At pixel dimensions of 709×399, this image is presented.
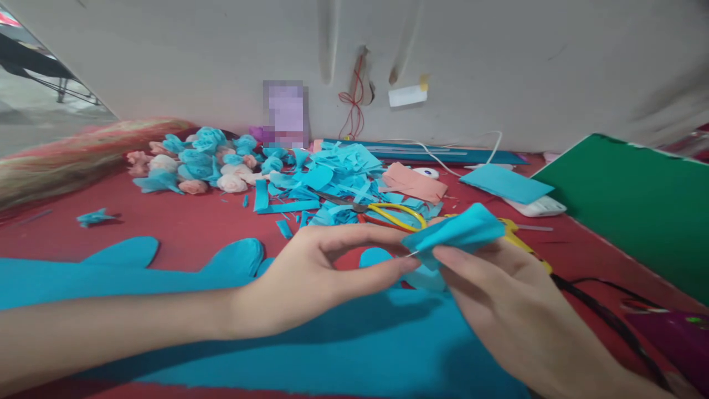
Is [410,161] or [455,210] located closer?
[455,210]

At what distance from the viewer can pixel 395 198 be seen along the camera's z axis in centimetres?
31.0

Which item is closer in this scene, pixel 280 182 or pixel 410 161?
pixel 280 182

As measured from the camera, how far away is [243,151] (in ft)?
1.017

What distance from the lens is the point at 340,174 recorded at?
326mm

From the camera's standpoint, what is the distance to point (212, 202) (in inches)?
10.65

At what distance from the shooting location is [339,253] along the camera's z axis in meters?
0.146

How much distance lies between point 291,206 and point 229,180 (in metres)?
0.114

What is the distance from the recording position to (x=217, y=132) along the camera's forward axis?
300mm

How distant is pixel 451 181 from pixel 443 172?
0.130 feet

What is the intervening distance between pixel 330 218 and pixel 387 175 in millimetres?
170

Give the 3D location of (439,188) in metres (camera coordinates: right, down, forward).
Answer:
(0.176, -0.027, 0.332)

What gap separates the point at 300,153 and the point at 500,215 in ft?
1.324

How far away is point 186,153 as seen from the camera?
0.855 ft

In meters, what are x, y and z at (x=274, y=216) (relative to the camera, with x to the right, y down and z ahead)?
(-0.107, 0.036, 0.258)

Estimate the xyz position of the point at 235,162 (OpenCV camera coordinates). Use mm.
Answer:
(-180, -79, 281)

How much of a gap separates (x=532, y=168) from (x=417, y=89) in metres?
0.409

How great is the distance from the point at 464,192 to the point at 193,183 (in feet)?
1.570

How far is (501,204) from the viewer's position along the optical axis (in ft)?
1.074

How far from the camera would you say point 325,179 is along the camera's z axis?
0.304 meters
